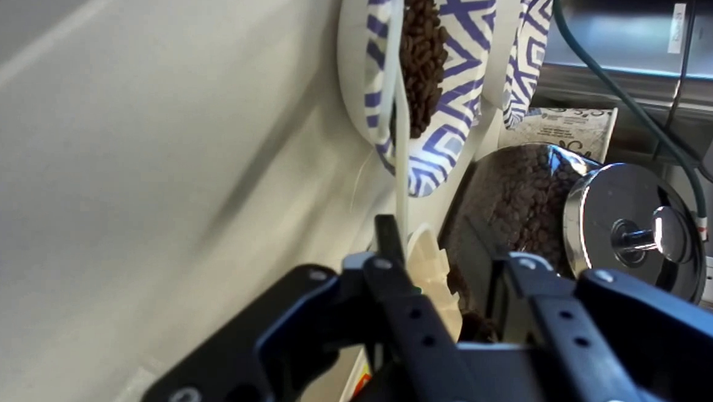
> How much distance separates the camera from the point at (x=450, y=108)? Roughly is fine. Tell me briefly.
I'd estimate 27 centimeters.
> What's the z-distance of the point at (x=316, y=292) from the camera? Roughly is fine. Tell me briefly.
I'd say 11 centimeters.
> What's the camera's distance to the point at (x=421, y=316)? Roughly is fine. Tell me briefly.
10 centimeters.
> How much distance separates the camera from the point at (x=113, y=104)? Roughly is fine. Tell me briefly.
About 12 centimeters.
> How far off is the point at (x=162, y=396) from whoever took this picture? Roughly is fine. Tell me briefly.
I'd say 8 centimeters.
